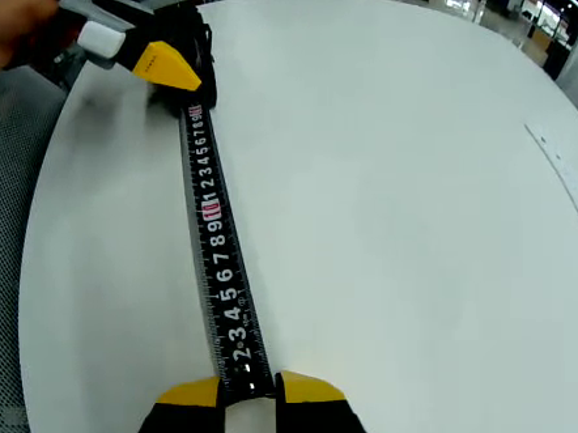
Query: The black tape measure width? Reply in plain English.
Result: Approximately 2.5 cm.
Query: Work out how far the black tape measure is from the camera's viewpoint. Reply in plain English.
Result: Looks like 11.8 cm.
